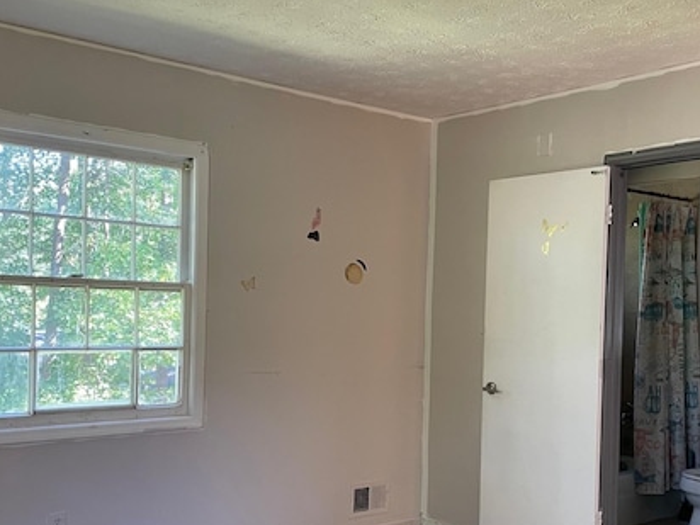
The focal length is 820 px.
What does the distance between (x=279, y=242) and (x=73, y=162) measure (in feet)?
3.46

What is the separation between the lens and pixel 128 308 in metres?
3.69

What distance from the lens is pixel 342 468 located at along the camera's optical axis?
14.4 feet

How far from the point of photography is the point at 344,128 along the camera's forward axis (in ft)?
14.5

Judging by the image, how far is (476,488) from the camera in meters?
4.42

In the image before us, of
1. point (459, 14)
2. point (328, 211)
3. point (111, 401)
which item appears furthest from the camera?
point (328, 211)

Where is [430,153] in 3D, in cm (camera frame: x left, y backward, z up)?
(-47, -481, 63)

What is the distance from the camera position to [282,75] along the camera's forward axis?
3969mm

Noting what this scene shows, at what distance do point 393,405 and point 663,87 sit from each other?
85.6 inches

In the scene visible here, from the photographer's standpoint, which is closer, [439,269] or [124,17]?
[124,17]

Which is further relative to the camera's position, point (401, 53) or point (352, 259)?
point (352, 259)

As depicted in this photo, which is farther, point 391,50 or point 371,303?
point 371,303

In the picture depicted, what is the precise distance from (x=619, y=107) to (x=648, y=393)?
6.46 feet

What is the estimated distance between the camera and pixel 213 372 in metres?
3.88

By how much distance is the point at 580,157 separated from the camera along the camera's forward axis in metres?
4.03

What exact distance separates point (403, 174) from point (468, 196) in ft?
1.27

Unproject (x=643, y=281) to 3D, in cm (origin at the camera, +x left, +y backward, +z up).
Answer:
(-180, -500, -12)

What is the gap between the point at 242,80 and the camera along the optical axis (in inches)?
159

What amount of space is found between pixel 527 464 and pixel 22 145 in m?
2.77

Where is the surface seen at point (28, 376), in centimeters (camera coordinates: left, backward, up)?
(133, -341, -47)

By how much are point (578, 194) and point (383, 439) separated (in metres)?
1.72

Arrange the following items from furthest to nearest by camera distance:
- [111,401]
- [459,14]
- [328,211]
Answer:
[328,211]
[111,401]
[459,14]

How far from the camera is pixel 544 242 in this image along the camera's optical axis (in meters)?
4.05
